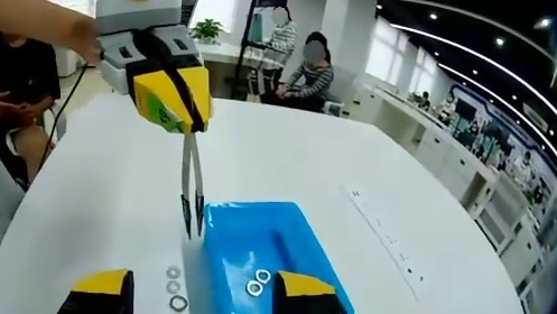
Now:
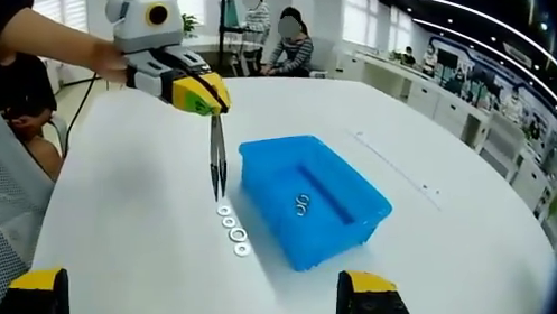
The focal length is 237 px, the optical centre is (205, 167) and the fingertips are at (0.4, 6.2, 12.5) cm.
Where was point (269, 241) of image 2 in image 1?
out of view
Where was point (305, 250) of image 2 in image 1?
out of view
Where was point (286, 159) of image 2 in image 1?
[257, 225]
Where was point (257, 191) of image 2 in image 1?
[214, 256]
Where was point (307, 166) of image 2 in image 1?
[281, 234]
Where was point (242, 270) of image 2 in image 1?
out of view
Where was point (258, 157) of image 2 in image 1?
[225, 219]
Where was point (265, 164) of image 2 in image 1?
[231, 227]
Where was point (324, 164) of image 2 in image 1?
[298, 239]
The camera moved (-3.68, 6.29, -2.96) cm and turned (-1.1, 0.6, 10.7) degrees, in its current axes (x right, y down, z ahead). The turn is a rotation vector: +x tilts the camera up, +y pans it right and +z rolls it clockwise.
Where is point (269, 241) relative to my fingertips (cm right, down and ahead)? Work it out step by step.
Same point in image 1: out of view, so can't triangulate
Depth by eye: about 22.9 cm
Right of the camera: about 6.6 cm
Down from the camera: about 7.6 cm
From the fingertips = (right, down, depth) - fingertips = (6.6, 7.6, 22.9) - (0.4, 6.2, 12.5) = (6.2, 1.4, 10.4) cm
Between the fingers? no
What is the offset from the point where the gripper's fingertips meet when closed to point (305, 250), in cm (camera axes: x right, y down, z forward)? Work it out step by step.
Same point in image 1: out of view, so can't triangulate
Depth by eye: about 17.8 cm
Right of the camera: about 8.4 cm
Down from the camera: about 7.0 cm
From the fingertips = (right, down, depth) - fingertips = (8.4, 7.0, 17.8) - (0.4, 6.2, 12.5) = (8.0, 0.8, 5.3) cm
Between the fingers? no
